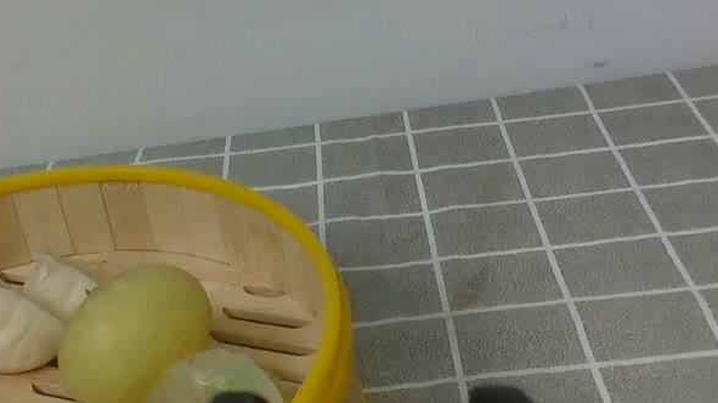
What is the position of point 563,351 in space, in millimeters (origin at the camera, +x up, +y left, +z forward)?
(-54, -74, 403)

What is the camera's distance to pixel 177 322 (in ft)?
1.186

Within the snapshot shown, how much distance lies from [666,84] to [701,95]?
0.86 inches

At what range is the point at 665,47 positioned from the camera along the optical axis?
1.939 feet

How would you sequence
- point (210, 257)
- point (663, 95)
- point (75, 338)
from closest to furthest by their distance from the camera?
point (75, 338) < point (210, 257) < point (663, 95)

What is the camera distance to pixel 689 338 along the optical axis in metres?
0.402

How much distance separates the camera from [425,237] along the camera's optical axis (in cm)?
47.9

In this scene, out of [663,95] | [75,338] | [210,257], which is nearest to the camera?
[75,338]

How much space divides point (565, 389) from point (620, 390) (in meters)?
0.018

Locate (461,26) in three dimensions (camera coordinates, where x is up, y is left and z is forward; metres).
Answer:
(0.092, -0.053, 0.576)

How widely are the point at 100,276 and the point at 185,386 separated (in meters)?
0.103

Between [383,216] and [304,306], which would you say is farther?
[383,216]

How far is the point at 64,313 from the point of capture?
394 millimetres

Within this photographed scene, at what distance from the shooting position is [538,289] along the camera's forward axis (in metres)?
0.438

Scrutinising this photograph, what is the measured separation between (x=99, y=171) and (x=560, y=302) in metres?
0.188

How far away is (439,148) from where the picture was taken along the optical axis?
1.798 feet

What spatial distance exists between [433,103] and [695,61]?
0.465ft

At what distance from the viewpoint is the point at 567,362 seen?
15.66 inches

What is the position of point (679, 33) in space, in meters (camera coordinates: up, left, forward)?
(0.089, -0.169, 0.587)

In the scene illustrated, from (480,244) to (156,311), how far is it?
0.535 feet

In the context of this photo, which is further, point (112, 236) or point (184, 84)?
point (184, 84)

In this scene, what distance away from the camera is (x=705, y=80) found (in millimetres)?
578

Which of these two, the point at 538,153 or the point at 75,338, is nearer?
the point at 75,338
